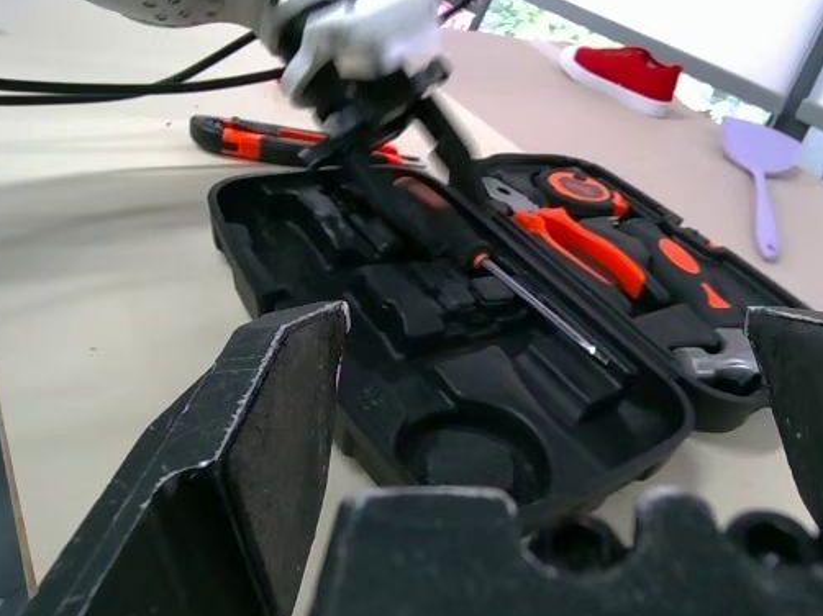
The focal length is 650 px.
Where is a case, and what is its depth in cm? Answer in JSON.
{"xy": [464, 390], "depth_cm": 26.4}
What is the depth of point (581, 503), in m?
0.228
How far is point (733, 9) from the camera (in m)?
0.863
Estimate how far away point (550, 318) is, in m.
0.316
